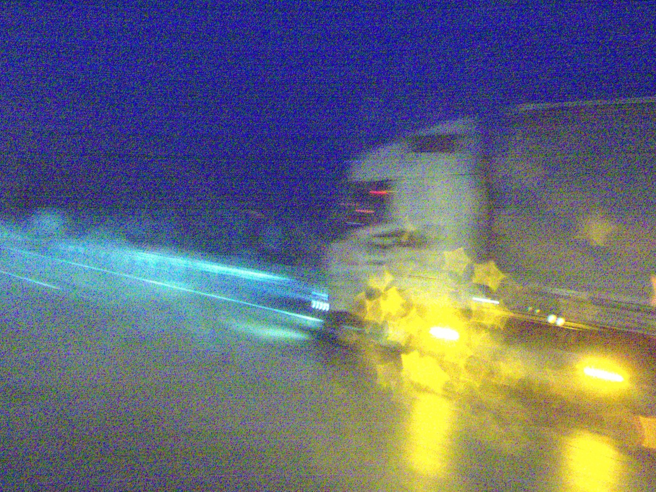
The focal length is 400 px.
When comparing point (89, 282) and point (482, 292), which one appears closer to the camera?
point (482, 292)

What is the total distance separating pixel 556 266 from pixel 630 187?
1.25 m

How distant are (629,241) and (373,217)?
3.43m

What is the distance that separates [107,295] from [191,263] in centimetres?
776

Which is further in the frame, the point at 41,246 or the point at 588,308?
the point at 41,246

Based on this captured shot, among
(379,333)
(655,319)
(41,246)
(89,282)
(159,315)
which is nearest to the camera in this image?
(655,319)

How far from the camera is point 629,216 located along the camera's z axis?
5240 mm

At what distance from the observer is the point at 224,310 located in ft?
32.3

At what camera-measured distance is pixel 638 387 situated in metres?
5.04

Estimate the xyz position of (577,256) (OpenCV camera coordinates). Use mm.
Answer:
(3270, 136, 5469)

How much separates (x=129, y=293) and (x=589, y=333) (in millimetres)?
9546

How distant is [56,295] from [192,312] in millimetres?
2907

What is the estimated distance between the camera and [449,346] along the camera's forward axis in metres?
6.07

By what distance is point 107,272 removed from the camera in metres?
14.6

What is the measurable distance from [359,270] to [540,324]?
8.84 feet

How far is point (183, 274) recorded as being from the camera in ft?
58.0

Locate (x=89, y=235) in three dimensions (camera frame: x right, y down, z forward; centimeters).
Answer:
(-1269, -52, 2093)

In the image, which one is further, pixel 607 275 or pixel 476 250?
pixel 476 250

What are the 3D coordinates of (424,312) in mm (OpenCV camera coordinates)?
(1467, 989, 6269)

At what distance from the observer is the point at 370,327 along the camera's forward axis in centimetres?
663

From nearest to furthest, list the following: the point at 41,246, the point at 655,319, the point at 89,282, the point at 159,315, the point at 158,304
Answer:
the point at 655,319, the point at 159,315, the point at 158,304, the point at 89,282, the point at 41,246

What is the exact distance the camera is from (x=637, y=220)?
519cm

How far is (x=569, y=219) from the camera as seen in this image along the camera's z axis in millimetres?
5547
